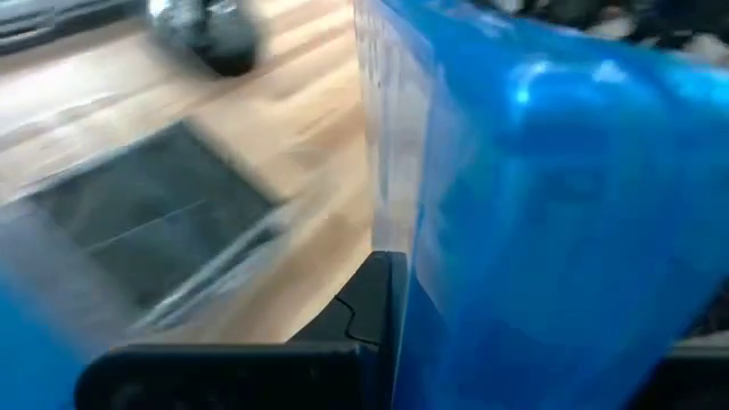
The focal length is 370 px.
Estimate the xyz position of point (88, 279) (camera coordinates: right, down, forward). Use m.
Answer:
(-0.201, 0.051, 0.263)

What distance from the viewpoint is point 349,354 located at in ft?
0.12

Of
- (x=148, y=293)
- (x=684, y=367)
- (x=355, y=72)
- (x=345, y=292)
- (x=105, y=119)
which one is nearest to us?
(x=684, y=367)

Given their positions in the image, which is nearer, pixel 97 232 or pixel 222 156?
pixel 97 232

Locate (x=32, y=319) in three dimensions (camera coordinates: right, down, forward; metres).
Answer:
(-0.221, 0.073, 0.241)

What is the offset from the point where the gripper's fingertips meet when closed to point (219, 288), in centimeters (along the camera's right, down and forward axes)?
(-12.8, 4.5, 18.3)

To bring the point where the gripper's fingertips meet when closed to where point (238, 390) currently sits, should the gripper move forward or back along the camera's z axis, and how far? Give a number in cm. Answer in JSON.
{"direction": "back", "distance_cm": 7.5}

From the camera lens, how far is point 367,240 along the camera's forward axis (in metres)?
0.38

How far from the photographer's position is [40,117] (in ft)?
1.05

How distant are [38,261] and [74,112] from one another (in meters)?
0.15

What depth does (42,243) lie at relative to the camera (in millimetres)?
265

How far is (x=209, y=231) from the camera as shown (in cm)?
30.8

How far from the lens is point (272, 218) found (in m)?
0.35

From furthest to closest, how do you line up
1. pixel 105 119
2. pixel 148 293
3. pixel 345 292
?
pixel 105 119 → pixel 148 293 → pixel 345 292

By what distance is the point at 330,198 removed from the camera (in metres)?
0.39

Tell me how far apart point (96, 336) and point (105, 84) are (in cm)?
24.8

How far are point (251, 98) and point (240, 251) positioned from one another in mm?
198

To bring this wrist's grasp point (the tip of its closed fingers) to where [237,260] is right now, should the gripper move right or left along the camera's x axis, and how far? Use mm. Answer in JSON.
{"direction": "left", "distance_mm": 120}

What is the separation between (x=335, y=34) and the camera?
1.850 ft

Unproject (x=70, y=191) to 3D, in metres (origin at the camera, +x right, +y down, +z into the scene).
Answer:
(-0.235, -0.013, 0.288)

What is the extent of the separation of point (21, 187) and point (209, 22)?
263 mm

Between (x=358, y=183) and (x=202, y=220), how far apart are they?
0.560 ft

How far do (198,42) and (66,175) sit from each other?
200 millimetres

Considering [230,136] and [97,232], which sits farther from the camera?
[230,136]

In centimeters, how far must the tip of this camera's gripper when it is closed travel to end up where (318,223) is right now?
26.3

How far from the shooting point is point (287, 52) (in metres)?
0.50
